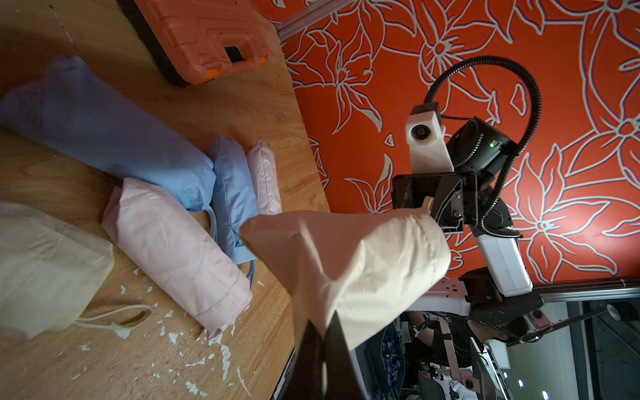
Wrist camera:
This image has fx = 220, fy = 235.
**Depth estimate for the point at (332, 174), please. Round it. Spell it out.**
eighty-six centimetres

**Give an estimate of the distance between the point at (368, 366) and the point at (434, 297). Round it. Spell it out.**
forty-nine centimetres

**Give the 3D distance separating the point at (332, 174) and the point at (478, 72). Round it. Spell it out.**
fifty-three centimetres

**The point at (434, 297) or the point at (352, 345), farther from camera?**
the point at (434, 297)

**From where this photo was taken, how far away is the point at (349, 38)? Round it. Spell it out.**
seventy-three centimetres

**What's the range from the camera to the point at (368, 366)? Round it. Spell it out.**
eighty-one centimetres

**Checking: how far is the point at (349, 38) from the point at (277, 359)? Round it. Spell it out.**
eighty-three centimetres

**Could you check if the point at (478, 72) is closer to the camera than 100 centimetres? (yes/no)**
yes

